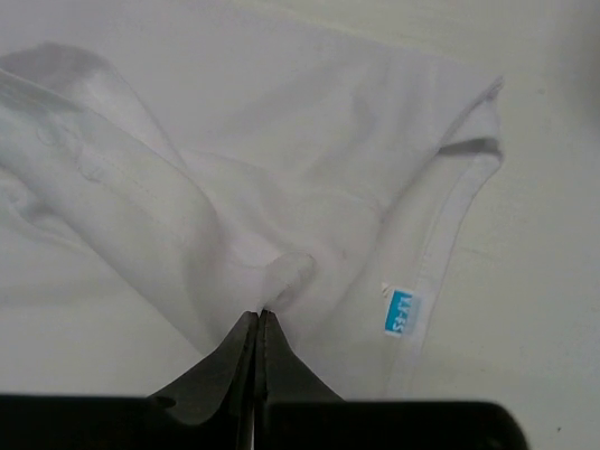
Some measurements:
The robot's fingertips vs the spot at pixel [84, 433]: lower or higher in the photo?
higher
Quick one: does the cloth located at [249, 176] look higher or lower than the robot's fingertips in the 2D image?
higher
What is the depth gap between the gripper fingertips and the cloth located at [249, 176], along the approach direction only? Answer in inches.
3.5 in
